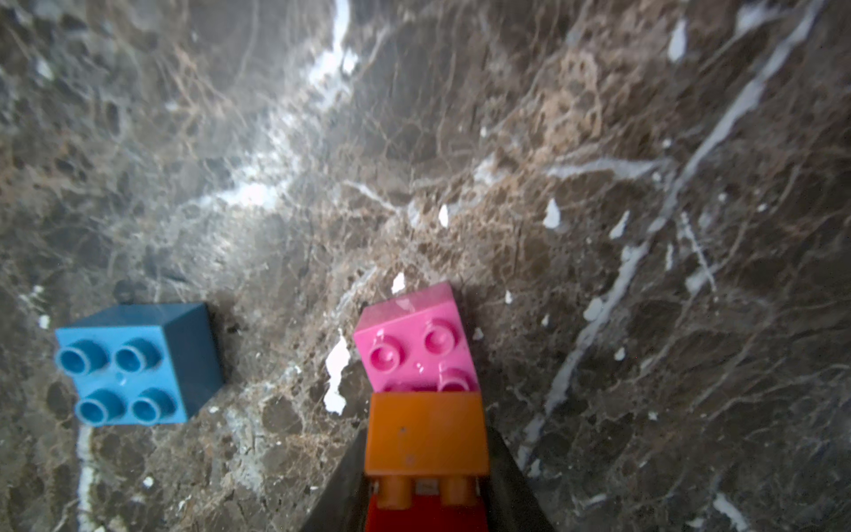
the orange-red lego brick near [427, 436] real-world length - 0.03 meters
